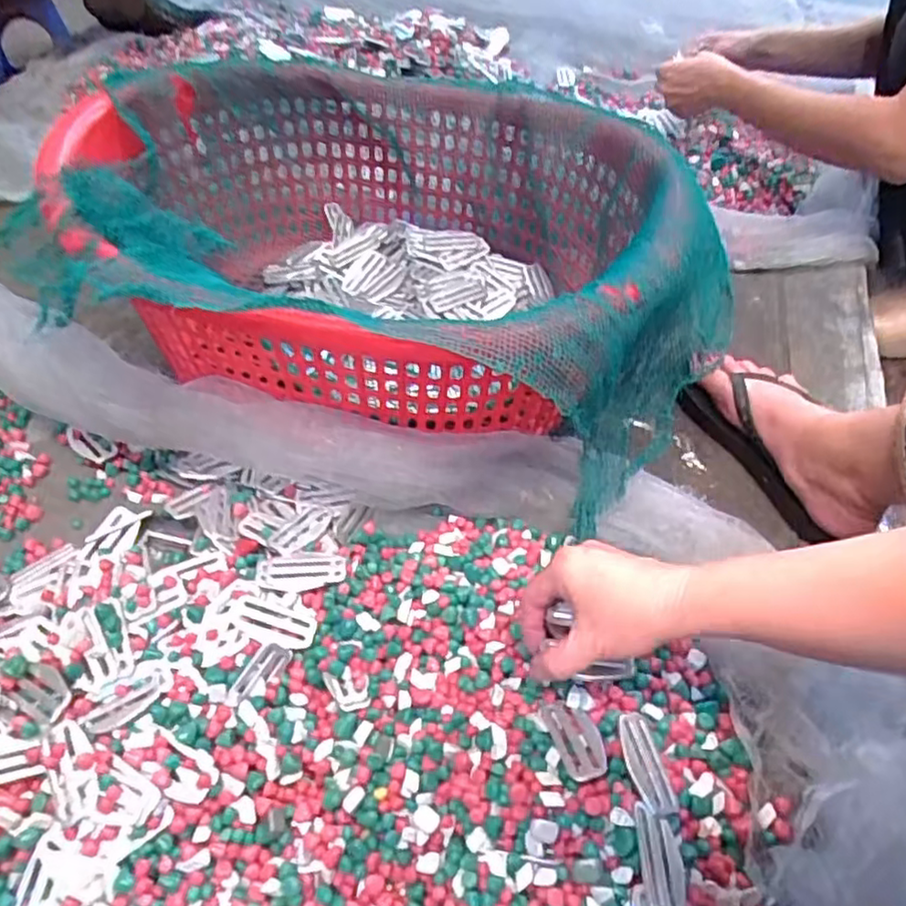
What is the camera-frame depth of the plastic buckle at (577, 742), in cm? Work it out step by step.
Opposite edges: (559, 702), (596, 779)
Actual span parallel to the image plane ~ 5.5 cm
Apparent span = sqrt((596 - 559)**2 + (779 - 702)**2) = 85 px
Focal length ~ 670 px
Distance from the camera = focal length * actual span / apparent span = 670 * 5.5 / 85 = 43.4 cm
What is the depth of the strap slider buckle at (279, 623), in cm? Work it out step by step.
Opposite edges: (231, 610), (314, 636)
Actual span parallel to the image plane ~ 6.3 cm
Apparent span = sqrt((314 - 231)**2 + (636 - 610)**2) = 87 px
Distance from the camera = focal length * actual span / apparent span = 670 * 6.3 / 87 = 48.5 cm
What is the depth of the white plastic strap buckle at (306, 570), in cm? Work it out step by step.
Opposite edges: (256, 572), (346, 572)
Actual span parallel to the image plane ~ 6.9 cm
Apparent span = 346 - 256 = 90 px
Distance from the camera = focal length * actual span / apparent span = 670 * 6.9 / 90 = 51.4 cm
